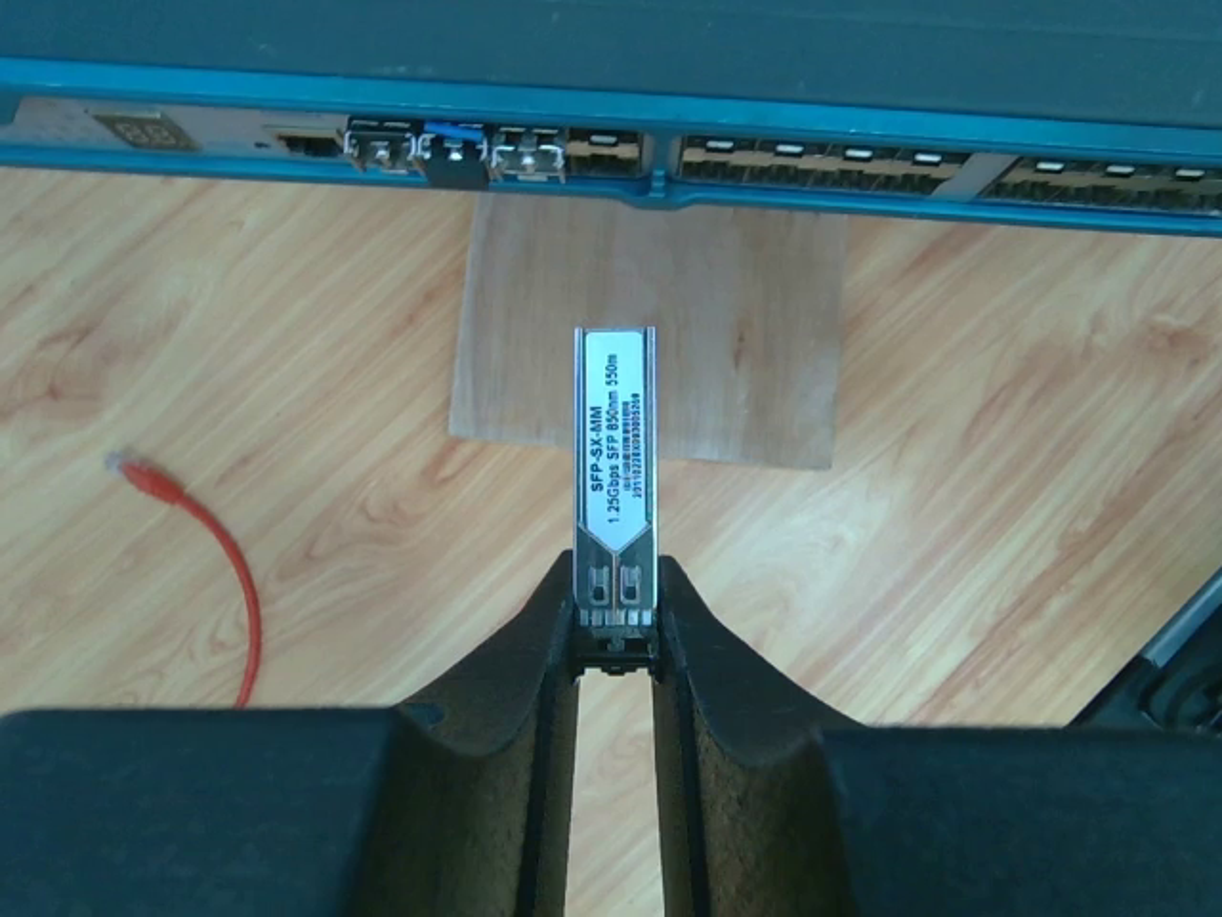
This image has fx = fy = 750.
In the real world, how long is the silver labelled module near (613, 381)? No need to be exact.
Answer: Roughly 2 inches
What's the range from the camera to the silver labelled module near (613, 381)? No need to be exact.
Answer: Roughly 5 inches
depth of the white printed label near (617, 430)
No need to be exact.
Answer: Roughly 5 inches
